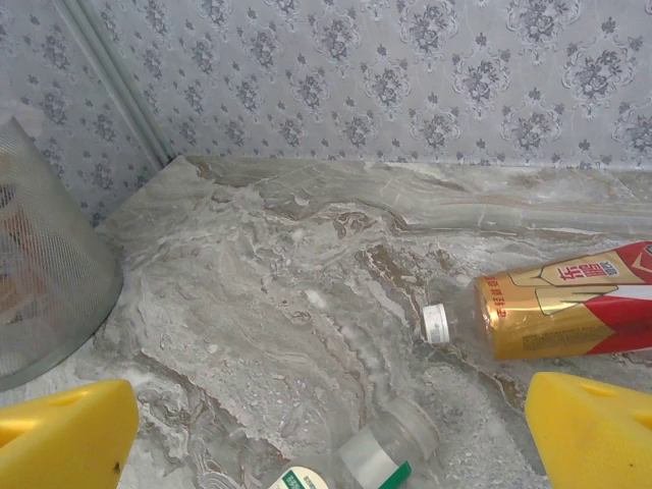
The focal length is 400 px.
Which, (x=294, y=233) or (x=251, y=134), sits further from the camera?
(x=251, y=134)

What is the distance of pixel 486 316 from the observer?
28.4 cm

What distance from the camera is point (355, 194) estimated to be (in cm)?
53.1

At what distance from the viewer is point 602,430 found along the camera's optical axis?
68mm

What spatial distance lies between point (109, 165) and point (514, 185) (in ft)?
2.210

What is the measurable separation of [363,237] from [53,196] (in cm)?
33.4

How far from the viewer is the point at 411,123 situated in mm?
539

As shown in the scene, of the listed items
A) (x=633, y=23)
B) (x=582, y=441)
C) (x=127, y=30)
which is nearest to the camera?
(x=582, y=441)

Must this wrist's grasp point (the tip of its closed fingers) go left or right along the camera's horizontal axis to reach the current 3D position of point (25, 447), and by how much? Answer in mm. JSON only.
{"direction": "left", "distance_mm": 50}

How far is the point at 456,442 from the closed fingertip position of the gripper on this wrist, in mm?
233

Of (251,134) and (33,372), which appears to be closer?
(33,372)

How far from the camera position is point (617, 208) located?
15.76 inches

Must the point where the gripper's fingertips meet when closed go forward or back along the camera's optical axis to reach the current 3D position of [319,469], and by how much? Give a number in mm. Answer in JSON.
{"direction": "forward", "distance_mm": 197}

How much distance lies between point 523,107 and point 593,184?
4.65 inches

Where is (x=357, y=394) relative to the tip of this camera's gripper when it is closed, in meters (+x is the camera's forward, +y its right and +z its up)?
(0.231, 0.023, -0.087)

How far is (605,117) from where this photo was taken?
1.423 feet

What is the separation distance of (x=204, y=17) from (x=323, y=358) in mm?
500

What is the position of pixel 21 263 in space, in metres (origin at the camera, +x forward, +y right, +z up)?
(0.376, -0.292, -0.018)

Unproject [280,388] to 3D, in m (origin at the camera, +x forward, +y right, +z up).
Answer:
(0.345, -0.041, -0.125)

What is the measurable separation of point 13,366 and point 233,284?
0.777 feet

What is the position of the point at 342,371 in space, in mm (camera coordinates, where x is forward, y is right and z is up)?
(343, 13, -109)

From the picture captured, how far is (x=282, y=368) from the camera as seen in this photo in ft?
1.183

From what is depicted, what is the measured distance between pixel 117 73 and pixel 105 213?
9.78 inches

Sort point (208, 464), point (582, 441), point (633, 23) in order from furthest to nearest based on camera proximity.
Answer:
point (633, 23) → point (208, 464) → point (582, 441)

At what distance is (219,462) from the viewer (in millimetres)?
311

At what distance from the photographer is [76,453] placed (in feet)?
0.245
